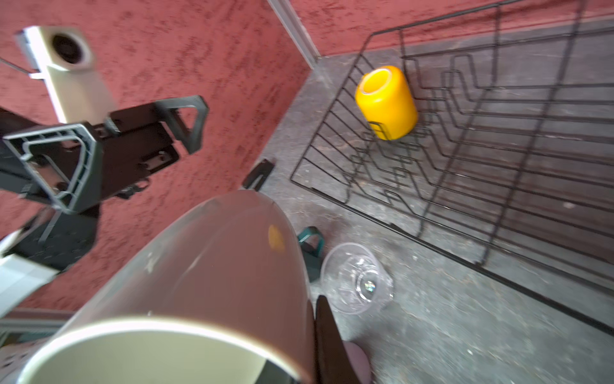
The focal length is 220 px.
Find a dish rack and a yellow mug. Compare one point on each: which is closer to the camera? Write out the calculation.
Dish rack: pixel (493, 186), depth ≈ 30.7 cm
Yellow mug: pixel (384, 100), depth ≈ 34.3 cm
Comparison: 30.7 < 34.3
Closer: dish rack
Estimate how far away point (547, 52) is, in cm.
33.7
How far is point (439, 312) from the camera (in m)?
0.287
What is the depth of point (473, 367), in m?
0.249
